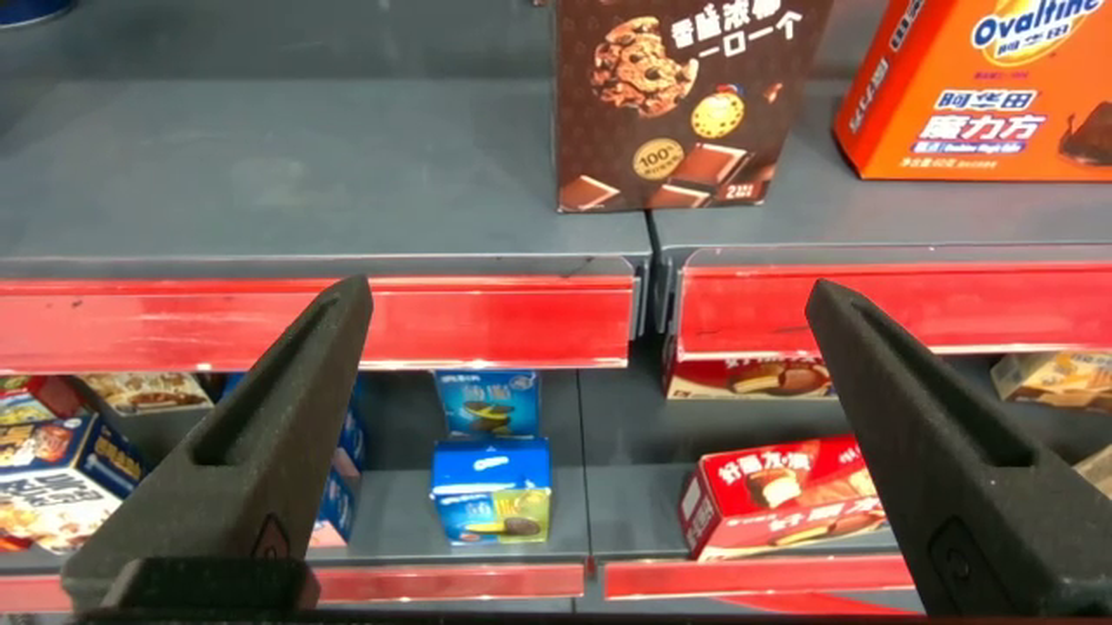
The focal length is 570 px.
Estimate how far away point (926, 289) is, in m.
0.212
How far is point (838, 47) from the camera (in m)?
0.306
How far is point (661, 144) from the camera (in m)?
0.204
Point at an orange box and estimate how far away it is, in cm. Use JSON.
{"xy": [979, 103], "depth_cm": 20.7}
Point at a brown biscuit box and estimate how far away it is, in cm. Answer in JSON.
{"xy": [681, 70], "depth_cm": 18.3}
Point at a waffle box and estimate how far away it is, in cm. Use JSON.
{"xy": [777, 495], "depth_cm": 43.4}
